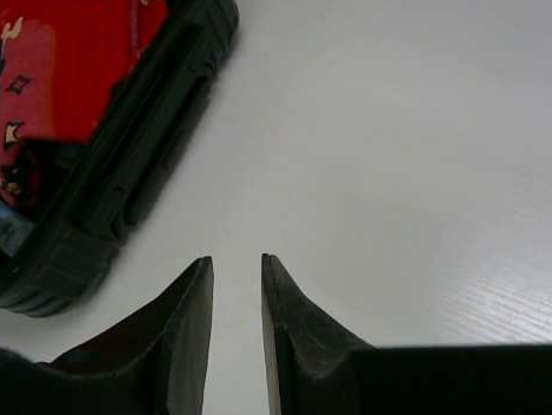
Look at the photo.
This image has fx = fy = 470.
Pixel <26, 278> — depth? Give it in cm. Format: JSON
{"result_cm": 35.1}

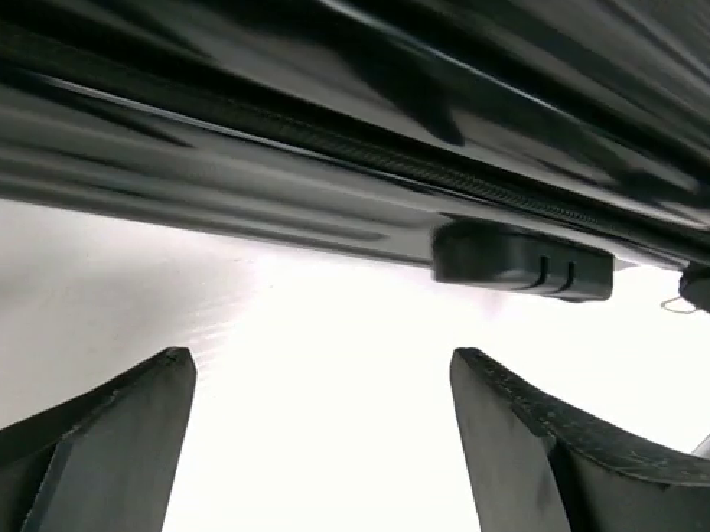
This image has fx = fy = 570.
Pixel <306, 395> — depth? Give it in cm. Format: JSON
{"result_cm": 21.0}

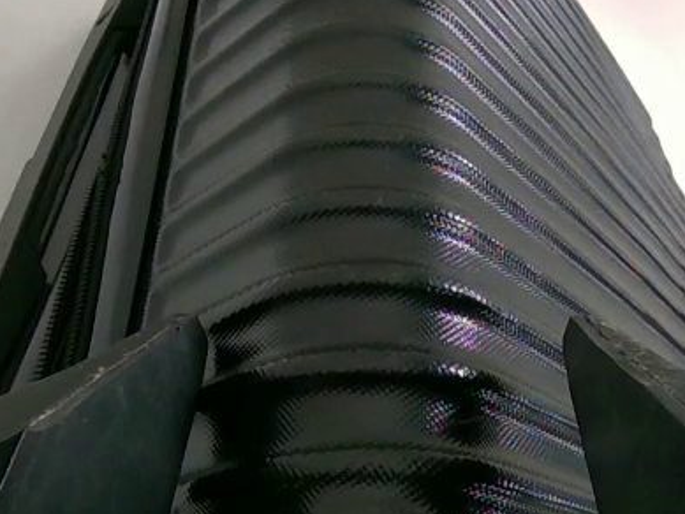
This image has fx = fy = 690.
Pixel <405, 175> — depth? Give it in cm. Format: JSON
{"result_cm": 16.4}

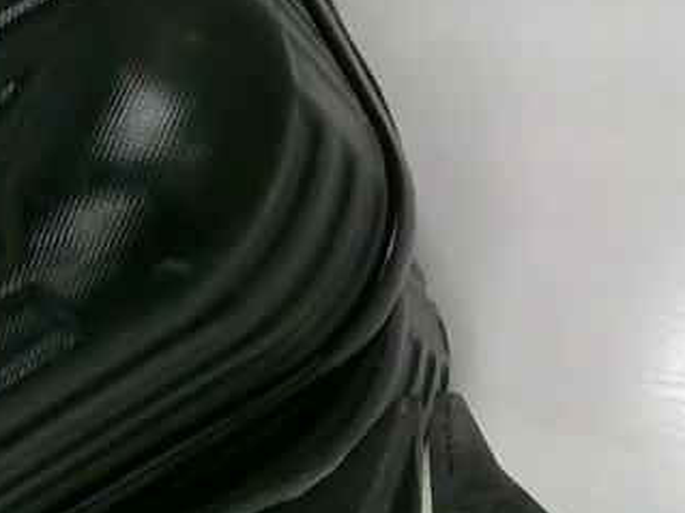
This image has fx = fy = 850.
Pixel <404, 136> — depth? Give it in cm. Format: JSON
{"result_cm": 40.2}

